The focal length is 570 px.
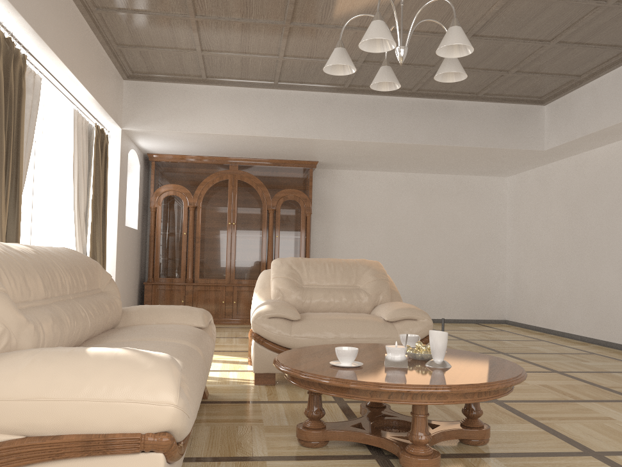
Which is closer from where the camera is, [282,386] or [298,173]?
[282,386]

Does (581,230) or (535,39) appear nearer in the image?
(535,39)

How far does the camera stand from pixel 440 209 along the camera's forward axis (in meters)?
8.82

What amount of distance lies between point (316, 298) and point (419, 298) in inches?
179

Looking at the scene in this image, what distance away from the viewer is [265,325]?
12.8 ft

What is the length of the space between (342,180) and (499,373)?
6407 millimetres

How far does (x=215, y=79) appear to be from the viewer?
637 centimetres

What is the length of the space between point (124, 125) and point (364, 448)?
492 cm

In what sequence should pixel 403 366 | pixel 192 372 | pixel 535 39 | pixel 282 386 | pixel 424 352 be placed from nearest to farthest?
pixel 192 372 < pixel 403 366 < pixel 424 352 < pixel 282 386 < pixel 535 39

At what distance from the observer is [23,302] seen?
80.6 inches

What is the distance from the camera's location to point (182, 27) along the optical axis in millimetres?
5031

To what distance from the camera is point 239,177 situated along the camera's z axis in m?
7.90

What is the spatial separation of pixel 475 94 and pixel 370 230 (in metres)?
2.72

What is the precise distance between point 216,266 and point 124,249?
1458mm

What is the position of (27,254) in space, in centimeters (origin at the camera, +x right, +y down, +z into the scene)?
(-116, 9, 233)

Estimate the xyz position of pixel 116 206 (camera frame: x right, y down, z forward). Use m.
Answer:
(-2.16, -0.30, 6.29)

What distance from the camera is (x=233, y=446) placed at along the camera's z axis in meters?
2.57

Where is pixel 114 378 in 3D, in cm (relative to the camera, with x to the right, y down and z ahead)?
(-55, 40, 157)

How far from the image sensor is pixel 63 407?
5.01 feet

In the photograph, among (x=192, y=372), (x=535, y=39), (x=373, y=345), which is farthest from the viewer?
(x=535, y=39)

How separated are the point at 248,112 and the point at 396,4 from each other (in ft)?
8.28

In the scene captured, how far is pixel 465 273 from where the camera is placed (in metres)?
8.82

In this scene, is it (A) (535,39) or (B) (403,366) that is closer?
(B) (403,366)
